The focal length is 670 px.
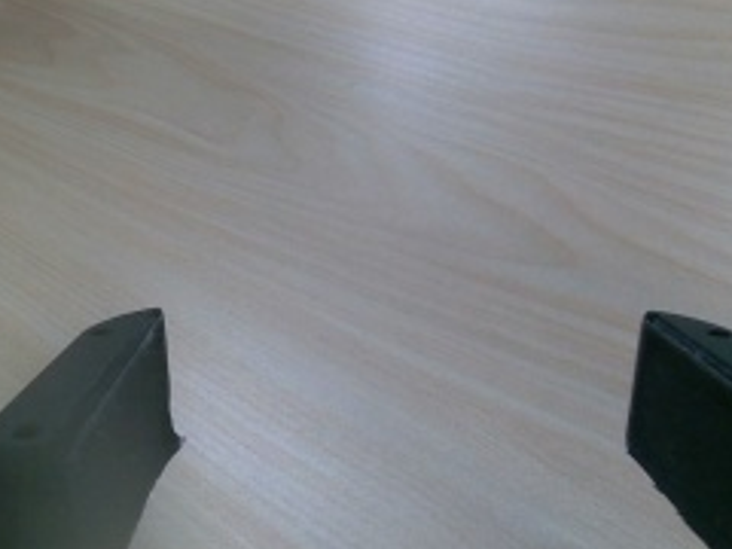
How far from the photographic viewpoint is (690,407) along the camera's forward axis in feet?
0.279

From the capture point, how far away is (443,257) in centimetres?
19.3

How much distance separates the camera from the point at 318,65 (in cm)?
26.3

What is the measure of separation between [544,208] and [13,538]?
0.552ft

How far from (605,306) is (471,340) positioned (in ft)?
0.119

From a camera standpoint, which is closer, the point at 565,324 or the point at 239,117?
the point at 565,324

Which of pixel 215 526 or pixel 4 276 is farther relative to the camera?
pixel 4 276

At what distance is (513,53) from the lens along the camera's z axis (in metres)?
0.251

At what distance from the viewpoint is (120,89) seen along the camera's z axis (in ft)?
0.886

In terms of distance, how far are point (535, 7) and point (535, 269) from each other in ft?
0.441

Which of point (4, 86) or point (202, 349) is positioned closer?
point (202, 349)

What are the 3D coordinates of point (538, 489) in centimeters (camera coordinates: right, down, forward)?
(3.8, 4.8, 14.7)

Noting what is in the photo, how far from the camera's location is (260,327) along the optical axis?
185mm

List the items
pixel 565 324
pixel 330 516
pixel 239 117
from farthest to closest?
pixel 239 117, pixel 565 324, pixel 330 516

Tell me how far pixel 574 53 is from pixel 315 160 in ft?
0.338

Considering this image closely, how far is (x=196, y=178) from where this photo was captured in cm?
22.9

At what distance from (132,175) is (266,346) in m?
0.095

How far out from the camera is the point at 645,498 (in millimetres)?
143

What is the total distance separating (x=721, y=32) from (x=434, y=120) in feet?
0.356

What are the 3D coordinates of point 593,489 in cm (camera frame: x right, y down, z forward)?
(5.0, 4.7, 14.5)

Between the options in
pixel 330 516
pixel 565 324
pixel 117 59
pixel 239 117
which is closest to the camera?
pixel 330 516

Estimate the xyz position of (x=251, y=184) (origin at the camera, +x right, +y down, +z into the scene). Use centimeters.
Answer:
(-3.8, -3.0, 22.3)

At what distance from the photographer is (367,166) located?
0.727ft
